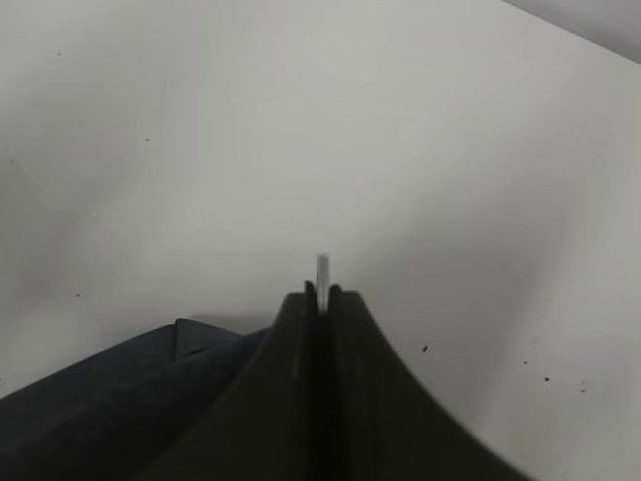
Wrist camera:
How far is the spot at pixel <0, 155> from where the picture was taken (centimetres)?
30.7 centimetres
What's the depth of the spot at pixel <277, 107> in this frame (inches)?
12.2 inches
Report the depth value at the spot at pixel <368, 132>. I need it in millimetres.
303 millimetres
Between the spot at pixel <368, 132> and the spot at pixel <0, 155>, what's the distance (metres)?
0.184 metres
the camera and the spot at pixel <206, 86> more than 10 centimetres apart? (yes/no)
yes
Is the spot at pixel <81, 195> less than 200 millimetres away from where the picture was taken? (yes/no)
no
